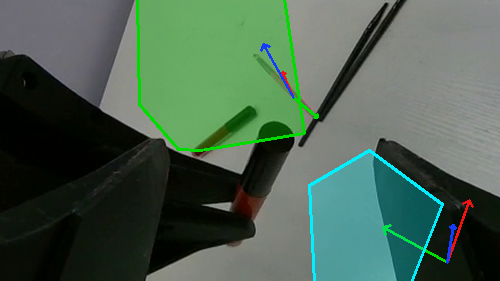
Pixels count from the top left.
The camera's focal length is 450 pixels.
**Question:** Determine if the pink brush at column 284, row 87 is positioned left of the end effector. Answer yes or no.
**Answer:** No.

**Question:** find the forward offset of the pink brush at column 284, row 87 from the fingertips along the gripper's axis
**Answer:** Approximately 232 mm.

